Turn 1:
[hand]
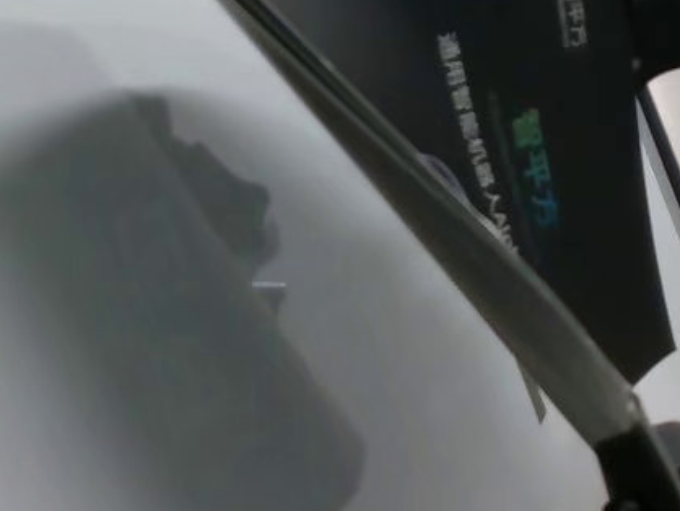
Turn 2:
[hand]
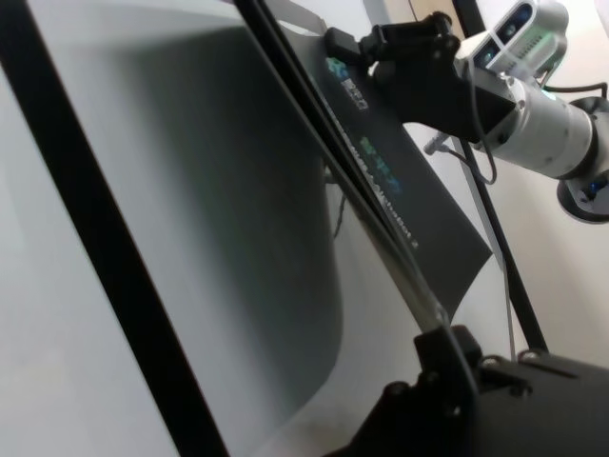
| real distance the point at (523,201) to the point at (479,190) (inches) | 6.9 |
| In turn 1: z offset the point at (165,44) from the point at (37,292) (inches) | 2.6 |
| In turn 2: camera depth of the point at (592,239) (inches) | 55.4 |
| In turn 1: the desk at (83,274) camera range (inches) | 7.7 |
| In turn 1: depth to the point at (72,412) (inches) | 7.1 |
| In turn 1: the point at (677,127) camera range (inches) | 57.6 |
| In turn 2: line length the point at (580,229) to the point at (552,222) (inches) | 2.6 |
